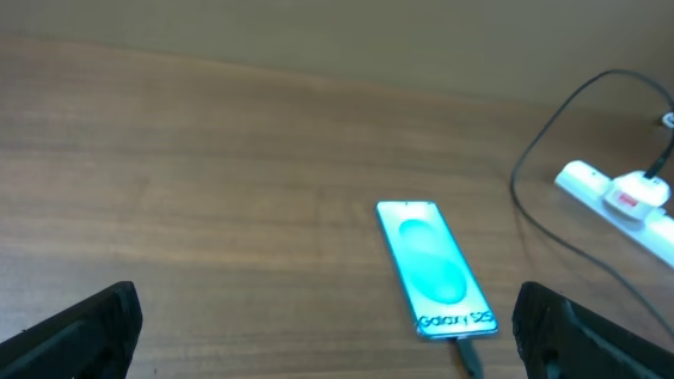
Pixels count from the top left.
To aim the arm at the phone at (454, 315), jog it 3.9 inches to the right and 6.7 inches down.
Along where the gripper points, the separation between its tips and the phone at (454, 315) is 6.1 inches.
